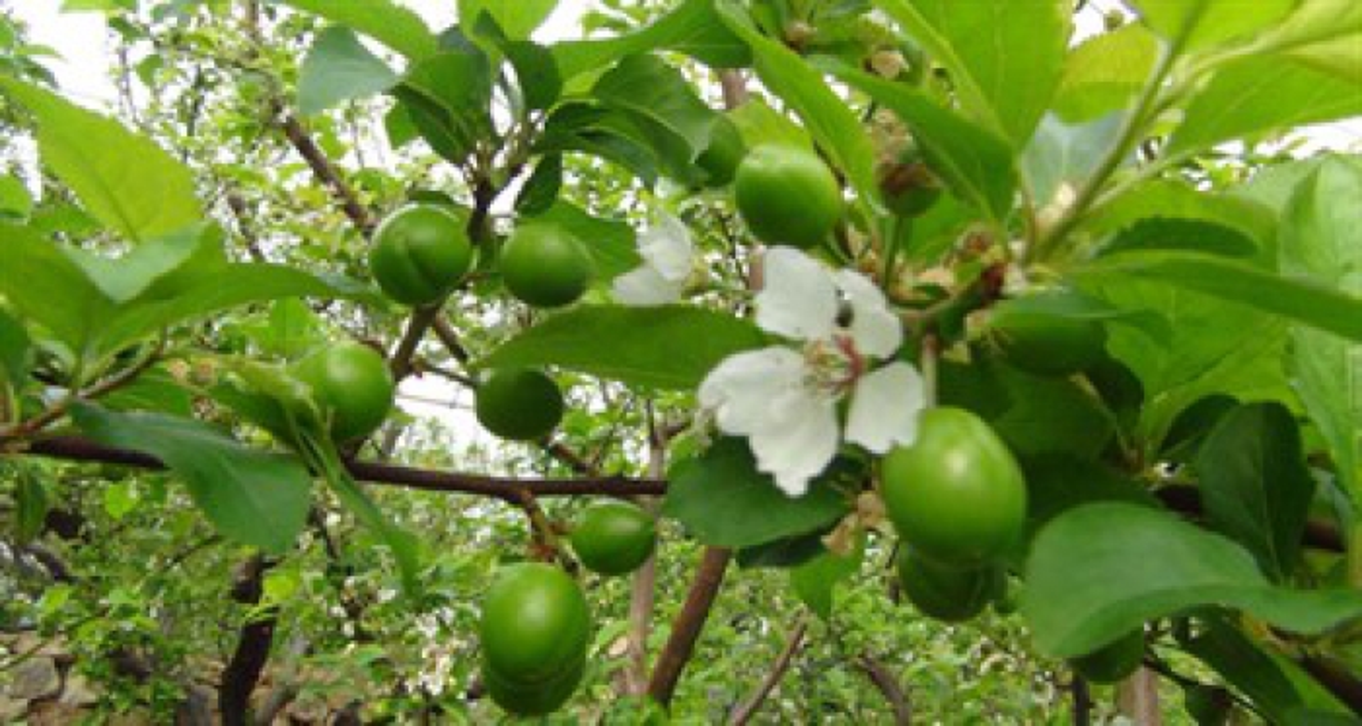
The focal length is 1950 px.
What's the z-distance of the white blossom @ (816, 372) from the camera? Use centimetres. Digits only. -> 37.0
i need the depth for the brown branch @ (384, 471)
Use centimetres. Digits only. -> 42.5
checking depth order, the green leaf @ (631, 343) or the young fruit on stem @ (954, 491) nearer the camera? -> young fruit on stem
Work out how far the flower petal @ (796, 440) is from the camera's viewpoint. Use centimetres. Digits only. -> 36.1
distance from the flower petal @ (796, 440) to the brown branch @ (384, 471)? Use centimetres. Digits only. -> 10.8
